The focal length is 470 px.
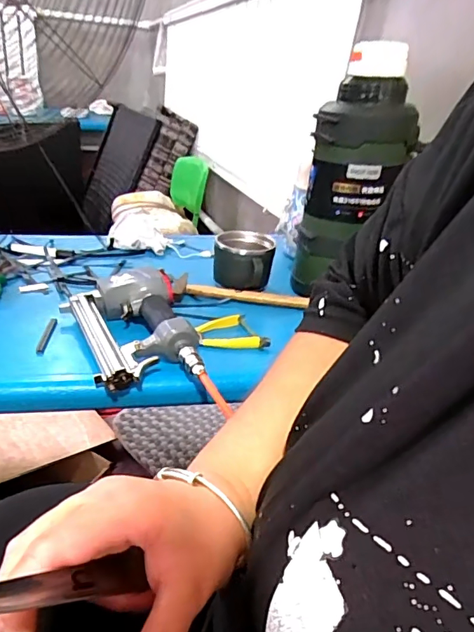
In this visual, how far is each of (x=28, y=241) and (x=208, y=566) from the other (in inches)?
37.22

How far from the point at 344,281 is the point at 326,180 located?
1.566ft

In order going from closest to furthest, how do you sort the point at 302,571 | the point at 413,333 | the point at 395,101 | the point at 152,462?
the point at 302,571 < the point at 413,333 < the point at 395,101 < the point at 152,462

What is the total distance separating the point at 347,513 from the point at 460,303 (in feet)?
0.290

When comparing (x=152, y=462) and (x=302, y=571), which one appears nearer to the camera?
(x=302, y=571)

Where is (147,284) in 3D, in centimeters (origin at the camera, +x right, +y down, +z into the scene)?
(-13.9, -3.4, 70.0)

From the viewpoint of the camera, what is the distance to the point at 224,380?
605 mm

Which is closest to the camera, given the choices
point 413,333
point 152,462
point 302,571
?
point 302,571

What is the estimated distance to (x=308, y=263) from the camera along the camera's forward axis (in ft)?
2.886

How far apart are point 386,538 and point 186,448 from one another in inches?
35.06

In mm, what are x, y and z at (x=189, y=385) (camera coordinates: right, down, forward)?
(-65, 96, 587)

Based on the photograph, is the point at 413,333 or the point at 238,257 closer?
the point at 413,333

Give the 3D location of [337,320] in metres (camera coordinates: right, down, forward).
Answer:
(0.064, 0.010, 0.339)

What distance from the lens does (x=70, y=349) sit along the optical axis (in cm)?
62.4

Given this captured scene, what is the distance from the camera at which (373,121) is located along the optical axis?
76.8 centimetres

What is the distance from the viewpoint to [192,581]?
0.201 meters

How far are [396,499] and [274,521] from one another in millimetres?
55

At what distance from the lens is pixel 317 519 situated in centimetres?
17.4

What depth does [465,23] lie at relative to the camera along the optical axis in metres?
0.872

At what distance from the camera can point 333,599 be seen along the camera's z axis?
15.3cm

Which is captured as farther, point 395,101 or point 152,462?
point 152,462

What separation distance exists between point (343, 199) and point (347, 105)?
0.127m

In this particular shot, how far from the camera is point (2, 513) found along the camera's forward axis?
1.120 ft
